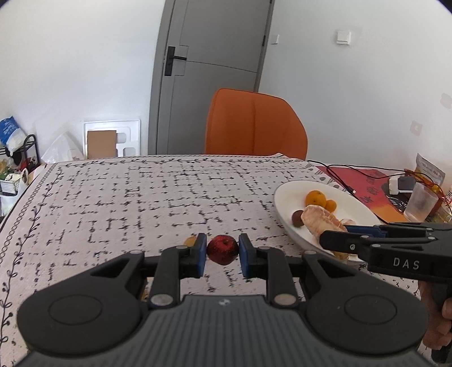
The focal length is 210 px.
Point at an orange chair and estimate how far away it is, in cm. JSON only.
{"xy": [256, 124], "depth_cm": 82.2}
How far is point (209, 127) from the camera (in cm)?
66.8
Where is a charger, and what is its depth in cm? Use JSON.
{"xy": [399, 185], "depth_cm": 51.0}
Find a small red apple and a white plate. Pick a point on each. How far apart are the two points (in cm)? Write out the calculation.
Small red apple: at (222, 249), depth: about 12.5 cm
White plate: at (285, 195), depth: about 33.7 cm
Difference across the image: about 10.6 cm
Depth difference = 33.7 - 12.5 = 21.2 cm
Distance = sqrt(difference across the image^2 + depth difference^2) = sqrt(10.6^2 + 21.2^2) = 23.7 cm
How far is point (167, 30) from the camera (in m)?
1.170
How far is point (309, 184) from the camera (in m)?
0.372
